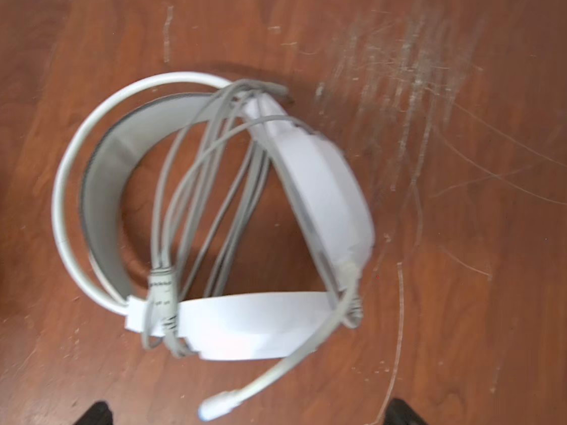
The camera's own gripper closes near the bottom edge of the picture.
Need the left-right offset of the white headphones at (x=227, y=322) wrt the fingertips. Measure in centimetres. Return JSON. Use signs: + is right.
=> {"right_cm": -0.8}
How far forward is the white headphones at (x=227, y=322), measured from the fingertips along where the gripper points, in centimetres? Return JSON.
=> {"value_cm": 7.8}
